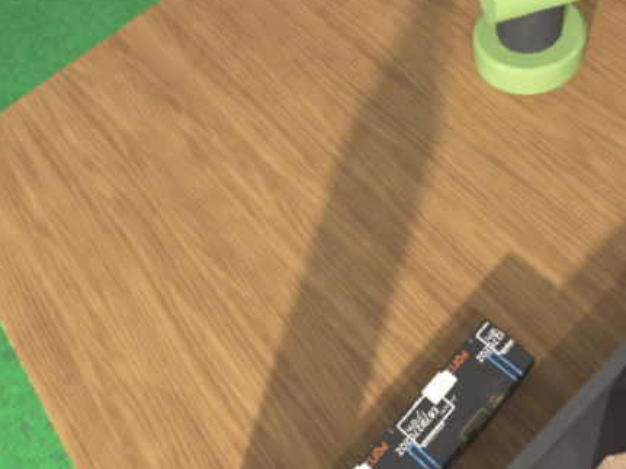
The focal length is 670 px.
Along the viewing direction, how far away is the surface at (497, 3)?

522 mm

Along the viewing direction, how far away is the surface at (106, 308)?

622 mm

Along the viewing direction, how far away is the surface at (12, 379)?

1633 mm

